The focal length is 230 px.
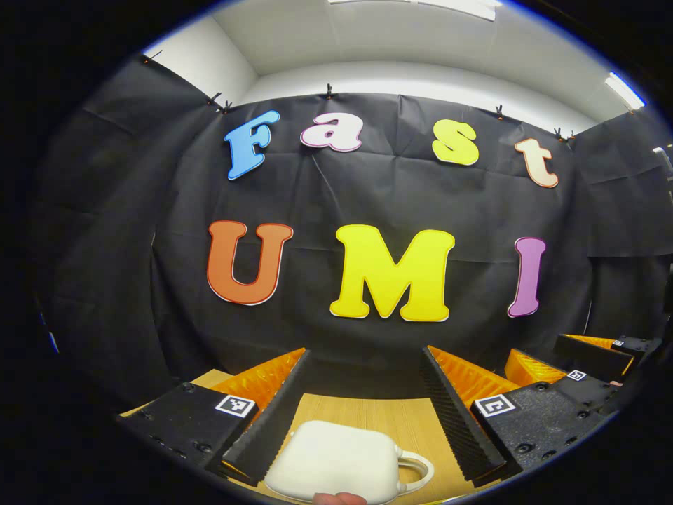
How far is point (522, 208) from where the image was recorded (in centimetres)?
49.3

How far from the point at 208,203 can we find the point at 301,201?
11.95 inches

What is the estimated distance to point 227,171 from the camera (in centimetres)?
58.2

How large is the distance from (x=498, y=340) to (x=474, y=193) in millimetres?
490

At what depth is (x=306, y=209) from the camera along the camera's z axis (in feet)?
1.797

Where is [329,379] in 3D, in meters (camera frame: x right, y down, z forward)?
(-0.033, 0.375, 0.494)

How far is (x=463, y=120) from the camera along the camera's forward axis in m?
0.545

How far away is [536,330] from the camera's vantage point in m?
0.441

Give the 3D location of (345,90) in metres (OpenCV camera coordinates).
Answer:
(0.001, -0.649, 0.590)

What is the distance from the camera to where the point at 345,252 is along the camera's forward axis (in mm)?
523

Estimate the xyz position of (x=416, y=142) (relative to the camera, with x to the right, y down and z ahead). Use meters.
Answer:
(0.221, -0.371, 0.546)

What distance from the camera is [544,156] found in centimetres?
47.7

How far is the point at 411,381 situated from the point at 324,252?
1.467 ft

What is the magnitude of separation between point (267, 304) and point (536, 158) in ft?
3.420

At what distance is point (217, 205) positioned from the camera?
1.888 feet

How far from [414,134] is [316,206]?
386mm

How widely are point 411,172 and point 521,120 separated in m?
0.654

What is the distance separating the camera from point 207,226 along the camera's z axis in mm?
568
